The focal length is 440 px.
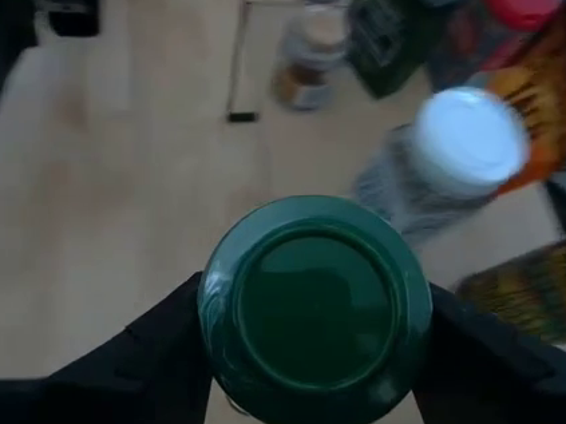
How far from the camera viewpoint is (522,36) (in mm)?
260

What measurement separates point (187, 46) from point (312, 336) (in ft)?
1.55

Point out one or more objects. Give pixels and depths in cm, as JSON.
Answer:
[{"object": "green-lidded jar", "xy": [317, 310], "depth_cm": 8.0}]

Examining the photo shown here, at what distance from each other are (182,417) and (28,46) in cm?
32.2

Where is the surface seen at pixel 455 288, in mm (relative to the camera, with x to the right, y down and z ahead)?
(106, 47, 272)

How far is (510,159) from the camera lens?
18.1cm

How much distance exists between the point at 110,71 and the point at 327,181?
30.0 cm

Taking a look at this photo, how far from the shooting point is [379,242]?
0.277 feet

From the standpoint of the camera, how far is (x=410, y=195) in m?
0.20

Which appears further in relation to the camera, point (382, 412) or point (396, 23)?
point (396, 23)

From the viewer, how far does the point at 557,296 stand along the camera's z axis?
19.1 cm

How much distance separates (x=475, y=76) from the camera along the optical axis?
29.3 cm

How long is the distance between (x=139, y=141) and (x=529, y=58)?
33.6cm

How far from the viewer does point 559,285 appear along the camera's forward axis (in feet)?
0.62

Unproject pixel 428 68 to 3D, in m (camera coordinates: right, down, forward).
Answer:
(0.108, -0.106, 0.325)

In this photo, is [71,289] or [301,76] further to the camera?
[71,289]

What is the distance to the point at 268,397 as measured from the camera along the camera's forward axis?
0.08 metres

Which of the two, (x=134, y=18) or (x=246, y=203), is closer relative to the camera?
(x=246, y=203)
